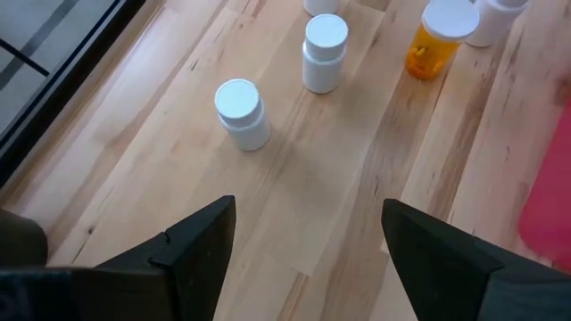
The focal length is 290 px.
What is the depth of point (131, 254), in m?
0.063
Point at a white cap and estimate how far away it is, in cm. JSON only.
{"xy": [326, 29], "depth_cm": 24.0}
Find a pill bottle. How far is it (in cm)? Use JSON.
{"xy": [451, 16], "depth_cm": 24.3}
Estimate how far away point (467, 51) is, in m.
0.307
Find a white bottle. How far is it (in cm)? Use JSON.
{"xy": [324, 48], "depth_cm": 23.7}
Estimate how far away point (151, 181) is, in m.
0.283
